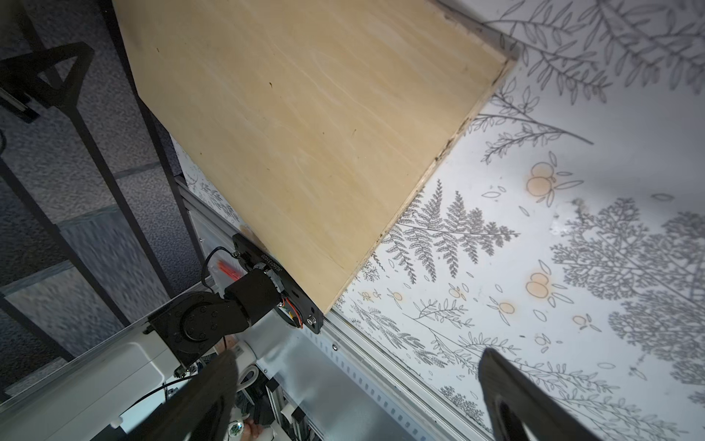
Looking from the camera, how much further away is the spot at (x=277, y=416) than the spot at (x=68, y=229), in inches? Answer in JSON. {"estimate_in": 14.5}
What is the distance between the camera and the spot at (x=523, y=212), in inches? Answer in JSON. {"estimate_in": 5.2}
Which is more close to camera, the spot at (x=561, y=359) or the spot at (x=293, y=279)? Answer in JSON. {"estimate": "spot at (x=561, y=359)"}
